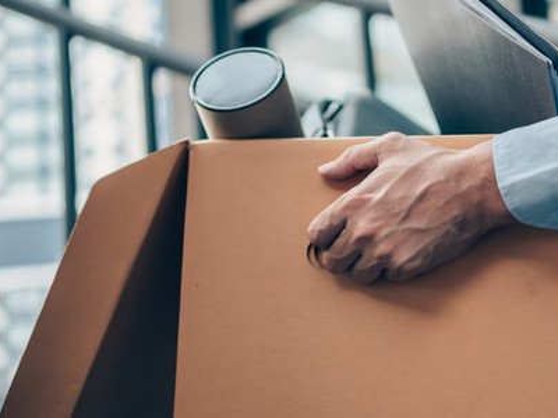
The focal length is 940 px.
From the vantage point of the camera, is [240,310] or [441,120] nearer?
[240,310]

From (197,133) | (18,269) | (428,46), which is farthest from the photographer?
(18,269)

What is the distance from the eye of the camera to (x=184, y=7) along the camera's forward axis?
2.16 m

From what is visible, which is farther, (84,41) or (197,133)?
(197,133)

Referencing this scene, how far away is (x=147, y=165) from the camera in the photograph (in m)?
0.84

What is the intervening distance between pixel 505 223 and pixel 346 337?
160 millimetres

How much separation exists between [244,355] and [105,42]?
924 mm

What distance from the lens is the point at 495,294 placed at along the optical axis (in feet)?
2.43

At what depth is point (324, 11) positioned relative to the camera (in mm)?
2714

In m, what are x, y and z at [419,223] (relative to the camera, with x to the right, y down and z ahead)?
(0.11, 0.01, 0.76)

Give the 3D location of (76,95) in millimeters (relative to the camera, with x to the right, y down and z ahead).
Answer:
(-329, -185, 1546)

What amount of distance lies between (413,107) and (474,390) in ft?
5.93

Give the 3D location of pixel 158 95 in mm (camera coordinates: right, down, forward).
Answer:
(-215, -203, 1690)

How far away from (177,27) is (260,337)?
4.86 ft

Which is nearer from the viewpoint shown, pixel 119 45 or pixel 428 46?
pixel 428 46

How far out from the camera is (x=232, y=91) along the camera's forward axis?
863 millimetres

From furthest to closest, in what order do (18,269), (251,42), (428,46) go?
1. (18,269)
2. (251,42)
3. (428,46)

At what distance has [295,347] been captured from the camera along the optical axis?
2.58 ft

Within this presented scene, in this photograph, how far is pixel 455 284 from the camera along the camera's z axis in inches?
29.7

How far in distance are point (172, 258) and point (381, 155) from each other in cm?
25

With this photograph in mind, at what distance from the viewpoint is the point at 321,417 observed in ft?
2.51

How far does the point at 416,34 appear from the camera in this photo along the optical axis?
1.06 metres

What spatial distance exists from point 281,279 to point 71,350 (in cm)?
20
